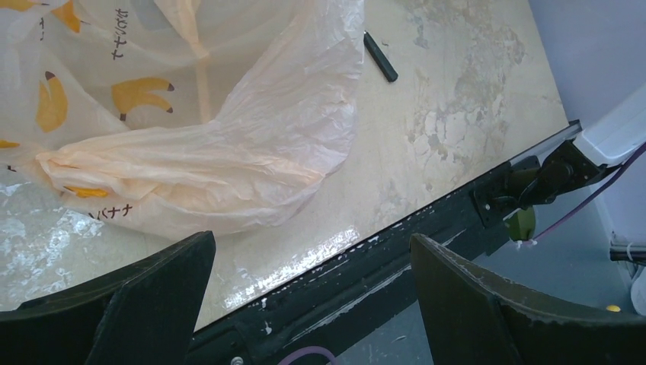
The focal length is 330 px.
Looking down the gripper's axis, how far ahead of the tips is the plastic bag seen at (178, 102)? 22.8 cm
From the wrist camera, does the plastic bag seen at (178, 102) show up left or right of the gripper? left
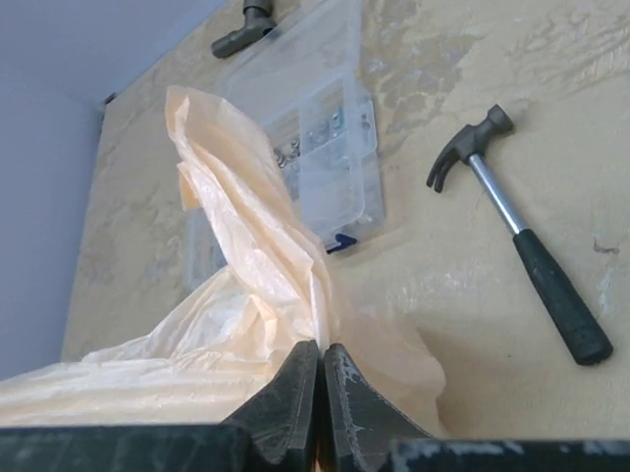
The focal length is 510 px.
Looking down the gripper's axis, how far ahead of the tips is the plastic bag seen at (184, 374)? 0.9 cm
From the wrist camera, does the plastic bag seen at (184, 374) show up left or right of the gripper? left
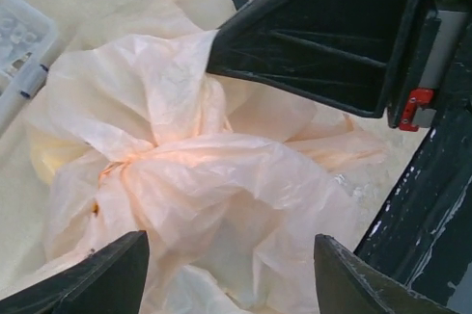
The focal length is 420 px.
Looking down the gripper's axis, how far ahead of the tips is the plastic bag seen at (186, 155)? 3.7 cm
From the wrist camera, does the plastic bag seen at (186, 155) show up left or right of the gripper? left
